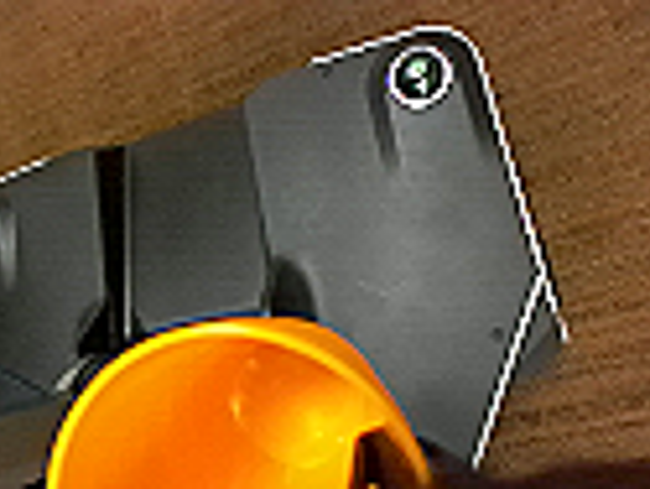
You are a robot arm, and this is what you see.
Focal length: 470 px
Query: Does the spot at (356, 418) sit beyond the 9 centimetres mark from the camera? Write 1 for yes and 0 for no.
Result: 1
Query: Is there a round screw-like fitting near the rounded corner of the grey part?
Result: Yes, there is
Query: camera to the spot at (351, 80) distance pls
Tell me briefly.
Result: That's 44.9 centimetres.
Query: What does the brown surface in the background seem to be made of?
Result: Wood, or something wood-look
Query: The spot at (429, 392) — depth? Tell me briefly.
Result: Approximately 38.4 centimetres.
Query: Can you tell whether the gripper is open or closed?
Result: No, it's not clear from this view
